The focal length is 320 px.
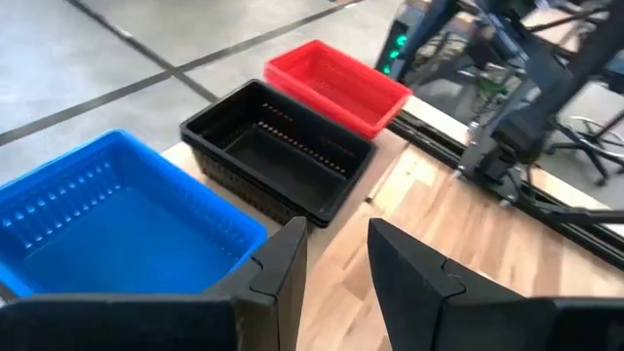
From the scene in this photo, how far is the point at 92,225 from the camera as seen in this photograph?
254mm

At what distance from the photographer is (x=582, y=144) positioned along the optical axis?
2.25 metres

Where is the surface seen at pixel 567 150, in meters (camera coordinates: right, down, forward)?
(1.878, -0.205, 2.313)

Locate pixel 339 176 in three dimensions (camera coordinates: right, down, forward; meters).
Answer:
(0.029, -0.002, 0.358)

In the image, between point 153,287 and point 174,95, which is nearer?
point 153,287

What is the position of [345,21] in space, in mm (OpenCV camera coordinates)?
(297, -1480, 2975)

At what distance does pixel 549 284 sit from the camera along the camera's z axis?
1.733 ft

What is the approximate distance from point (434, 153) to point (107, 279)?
623mm

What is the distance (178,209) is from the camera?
0.880 ft

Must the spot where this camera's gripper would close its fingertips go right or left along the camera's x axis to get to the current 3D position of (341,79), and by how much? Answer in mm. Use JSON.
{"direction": "right", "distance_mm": 32}

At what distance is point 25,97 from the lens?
157.0 cm

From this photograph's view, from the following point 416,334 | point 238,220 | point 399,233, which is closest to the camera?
point 416,334

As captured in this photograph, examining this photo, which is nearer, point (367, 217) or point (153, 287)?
point (153, 287)

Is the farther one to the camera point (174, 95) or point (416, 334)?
point (174, 95)

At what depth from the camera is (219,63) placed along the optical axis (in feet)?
6.85

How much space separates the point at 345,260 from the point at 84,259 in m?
0.33

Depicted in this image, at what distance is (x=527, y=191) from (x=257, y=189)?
0.60m

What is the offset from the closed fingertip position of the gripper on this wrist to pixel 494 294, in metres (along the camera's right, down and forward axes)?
(0.024, 0.003, -0.051)

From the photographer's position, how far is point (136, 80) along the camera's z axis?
6.021 ft

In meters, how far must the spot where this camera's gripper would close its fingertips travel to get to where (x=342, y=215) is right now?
0.23

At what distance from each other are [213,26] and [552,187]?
96.95 inches

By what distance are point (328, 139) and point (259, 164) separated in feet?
0.26

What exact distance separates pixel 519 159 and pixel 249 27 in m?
2.44

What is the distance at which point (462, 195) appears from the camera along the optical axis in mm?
623

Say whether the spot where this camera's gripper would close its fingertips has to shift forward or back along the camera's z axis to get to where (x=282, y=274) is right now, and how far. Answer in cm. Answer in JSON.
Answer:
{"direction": "back", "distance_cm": 4.3}

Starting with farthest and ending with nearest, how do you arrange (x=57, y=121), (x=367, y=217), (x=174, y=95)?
(x=174, y=95) > (x=57, y=121) > (x=367, y=217)

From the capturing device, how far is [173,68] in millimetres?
1978
